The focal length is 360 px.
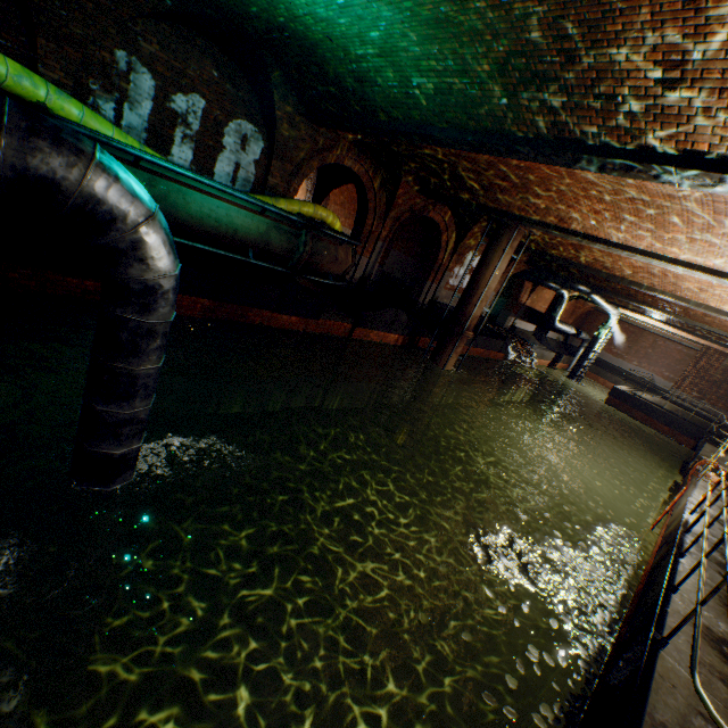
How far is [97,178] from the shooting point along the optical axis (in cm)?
265

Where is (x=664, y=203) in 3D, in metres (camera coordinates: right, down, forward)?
(5.29, -2.83, 6.40)

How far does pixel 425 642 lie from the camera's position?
8055 millimetres

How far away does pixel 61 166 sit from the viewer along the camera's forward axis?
2.50 m

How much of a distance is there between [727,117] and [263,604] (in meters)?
10.2

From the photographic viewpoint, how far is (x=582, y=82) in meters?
4.03

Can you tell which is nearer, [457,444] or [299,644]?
[299,644]

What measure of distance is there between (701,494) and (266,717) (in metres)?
10.3

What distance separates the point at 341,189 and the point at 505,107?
19.2m

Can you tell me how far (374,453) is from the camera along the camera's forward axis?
14305 millimetres

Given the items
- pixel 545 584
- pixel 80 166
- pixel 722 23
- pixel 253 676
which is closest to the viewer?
pixel 80 166

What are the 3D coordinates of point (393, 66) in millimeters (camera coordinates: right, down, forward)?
(453, -4645, 5684)

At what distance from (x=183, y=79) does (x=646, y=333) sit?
124ft

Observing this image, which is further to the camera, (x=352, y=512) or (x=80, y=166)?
(x=352, y=512)

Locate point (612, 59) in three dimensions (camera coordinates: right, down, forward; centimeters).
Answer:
(246, -301, 360)

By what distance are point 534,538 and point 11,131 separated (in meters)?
16.1

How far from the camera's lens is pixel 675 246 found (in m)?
7.62

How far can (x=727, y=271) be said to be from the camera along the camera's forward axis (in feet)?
24.2

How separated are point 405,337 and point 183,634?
455 inches

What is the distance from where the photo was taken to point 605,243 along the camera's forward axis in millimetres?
8922

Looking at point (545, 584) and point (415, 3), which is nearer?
point (415, 3)

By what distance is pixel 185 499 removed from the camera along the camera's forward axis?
29.3 ft

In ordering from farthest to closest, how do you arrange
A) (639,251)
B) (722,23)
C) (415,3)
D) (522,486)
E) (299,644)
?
(522,486)
(639,251)
(299,644)
(415,3)
(722,23)
